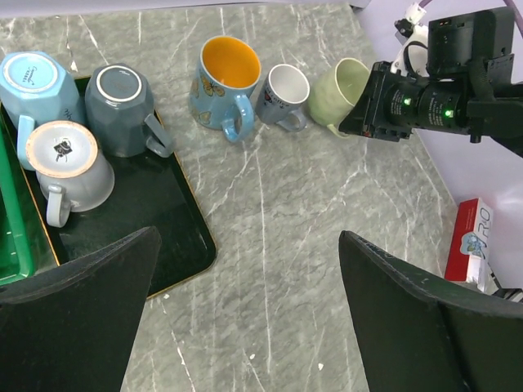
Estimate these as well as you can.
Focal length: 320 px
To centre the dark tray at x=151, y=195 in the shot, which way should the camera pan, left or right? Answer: Left.
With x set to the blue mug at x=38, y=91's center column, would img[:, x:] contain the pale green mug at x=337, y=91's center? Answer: Yes.
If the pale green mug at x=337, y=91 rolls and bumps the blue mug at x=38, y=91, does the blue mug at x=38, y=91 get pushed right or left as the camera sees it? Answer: Left.
